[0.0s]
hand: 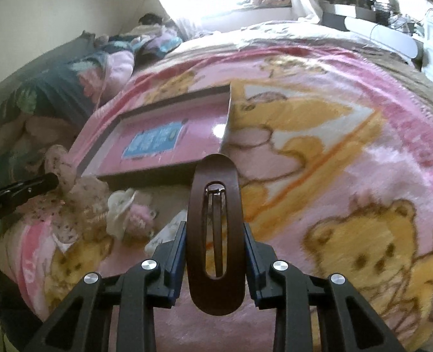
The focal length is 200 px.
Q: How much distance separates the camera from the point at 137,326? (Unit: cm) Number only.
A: 4.1
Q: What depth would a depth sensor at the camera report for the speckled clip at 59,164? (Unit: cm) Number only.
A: 16.6
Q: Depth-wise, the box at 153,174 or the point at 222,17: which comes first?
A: box at 153,174
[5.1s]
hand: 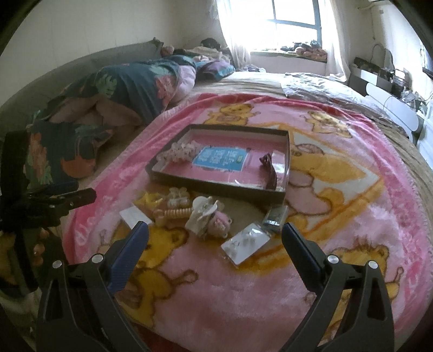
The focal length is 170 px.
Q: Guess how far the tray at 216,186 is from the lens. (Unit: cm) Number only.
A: 29.6
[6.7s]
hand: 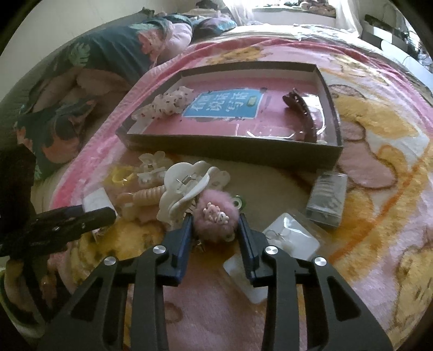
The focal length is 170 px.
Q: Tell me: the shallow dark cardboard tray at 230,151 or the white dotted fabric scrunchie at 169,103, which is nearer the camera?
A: shallow dark cardboard tray
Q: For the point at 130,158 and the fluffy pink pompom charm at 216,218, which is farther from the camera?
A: point at 130,158
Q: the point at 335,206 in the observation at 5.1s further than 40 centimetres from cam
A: No
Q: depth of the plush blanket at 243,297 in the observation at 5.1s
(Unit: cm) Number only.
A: 17.1
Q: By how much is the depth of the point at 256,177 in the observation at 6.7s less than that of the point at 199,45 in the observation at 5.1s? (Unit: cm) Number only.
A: 198.0
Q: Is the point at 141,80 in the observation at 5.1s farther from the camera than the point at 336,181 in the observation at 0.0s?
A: Yes
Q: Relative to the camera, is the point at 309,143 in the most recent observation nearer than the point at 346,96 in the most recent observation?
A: Yes
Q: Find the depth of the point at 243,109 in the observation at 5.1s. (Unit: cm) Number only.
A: 62.5
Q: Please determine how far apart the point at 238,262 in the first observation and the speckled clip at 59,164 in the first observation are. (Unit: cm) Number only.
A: 21.0
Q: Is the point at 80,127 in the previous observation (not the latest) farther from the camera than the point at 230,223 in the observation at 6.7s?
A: Yes
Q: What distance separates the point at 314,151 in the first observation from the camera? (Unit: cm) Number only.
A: 24.0
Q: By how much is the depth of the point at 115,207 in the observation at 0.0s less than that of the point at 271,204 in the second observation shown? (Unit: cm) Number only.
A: 4.4
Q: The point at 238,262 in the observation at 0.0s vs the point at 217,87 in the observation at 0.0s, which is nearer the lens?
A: point at 238,262 in the observation at 0.0s
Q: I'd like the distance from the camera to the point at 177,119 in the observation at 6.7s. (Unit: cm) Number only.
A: 25.5
